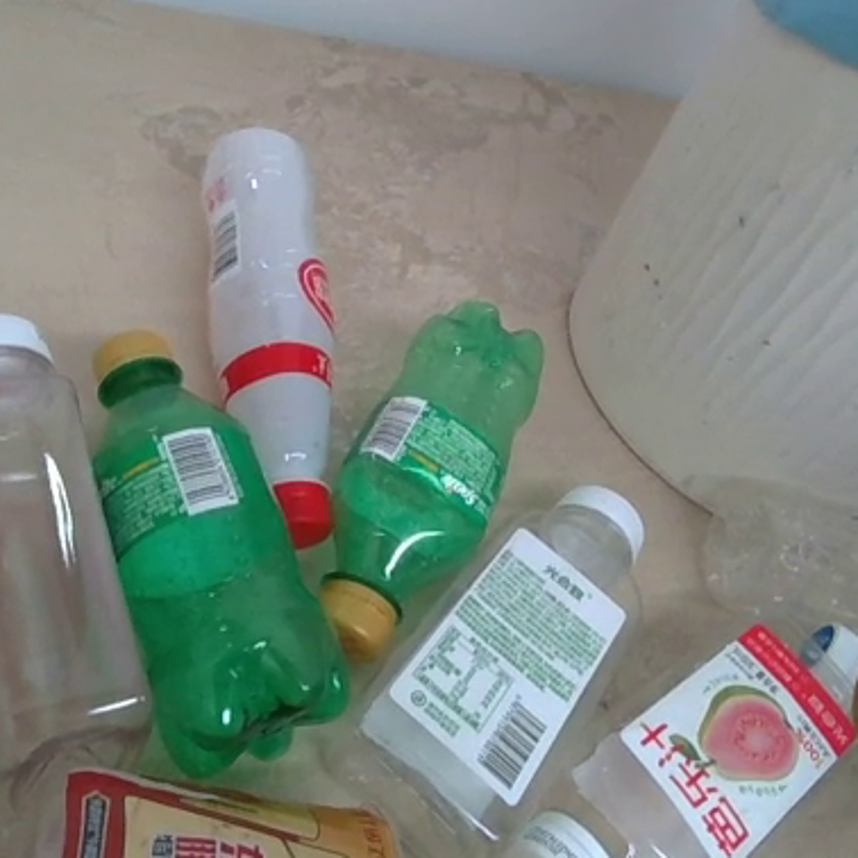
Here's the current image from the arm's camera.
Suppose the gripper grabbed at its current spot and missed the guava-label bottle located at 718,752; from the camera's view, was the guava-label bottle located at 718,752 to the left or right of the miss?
right
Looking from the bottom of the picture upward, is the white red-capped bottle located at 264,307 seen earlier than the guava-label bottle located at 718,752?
no
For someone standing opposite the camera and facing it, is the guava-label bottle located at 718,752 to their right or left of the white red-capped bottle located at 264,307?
left
